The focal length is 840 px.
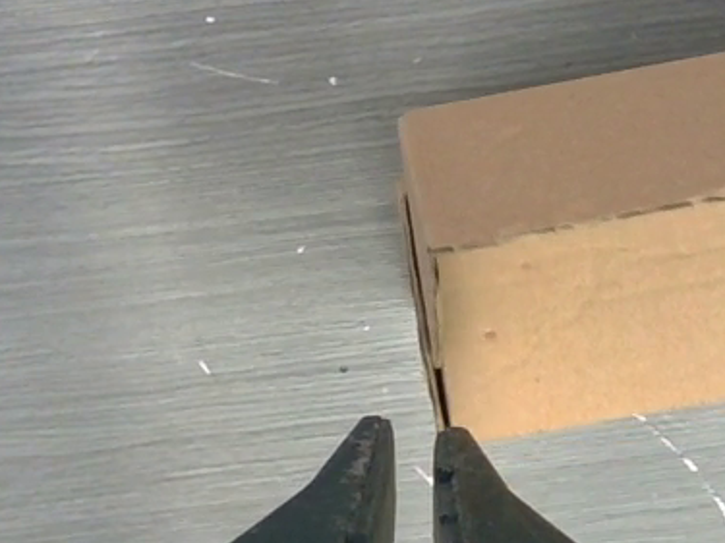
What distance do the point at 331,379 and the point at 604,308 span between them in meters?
0.218

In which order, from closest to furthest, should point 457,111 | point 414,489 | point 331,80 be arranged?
1. point 457,111
2. point 331,80
3. point 414,489

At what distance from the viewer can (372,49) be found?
36.1 centimetres

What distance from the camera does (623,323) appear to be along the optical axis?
18.3 cm

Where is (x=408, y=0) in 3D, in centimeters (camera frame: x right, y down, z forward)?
(2.0, -11.2, 35.7)

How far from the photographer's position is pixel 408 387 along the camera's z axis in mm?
383

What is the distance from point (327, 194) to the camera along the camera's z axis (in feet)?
1.217

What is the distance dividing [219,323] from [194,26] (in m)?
0.127

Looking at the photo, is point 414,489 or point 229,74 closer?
point 229,74

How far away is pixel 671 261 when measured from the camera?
177 mm

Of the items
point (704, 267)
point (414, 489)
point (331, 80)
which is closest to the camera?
point (704, 267)

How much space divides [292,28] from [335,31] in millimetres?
18

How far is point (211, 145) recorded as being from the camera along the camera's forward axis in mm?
369

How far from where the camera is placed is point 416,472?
0.388 metres

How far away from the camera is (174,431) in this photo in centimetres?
39.0

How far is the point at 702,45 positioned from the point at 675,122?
193 millimetres

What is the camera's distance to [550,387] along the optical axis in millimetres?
190

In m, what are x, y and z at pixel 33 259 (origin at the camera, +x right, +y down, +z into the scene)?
(-0.144, -0.004, 0.379)

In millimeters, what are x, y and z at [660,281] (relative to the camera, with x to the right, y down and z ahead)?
(65, 2, 179)

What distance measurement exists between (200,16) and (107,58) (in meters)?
0.043

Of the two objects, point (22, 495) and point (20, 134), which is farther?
point (22, 495)

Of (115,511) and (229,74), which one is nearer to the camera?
(229,74)

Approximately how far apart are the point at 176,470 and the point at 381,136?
0.593 ft
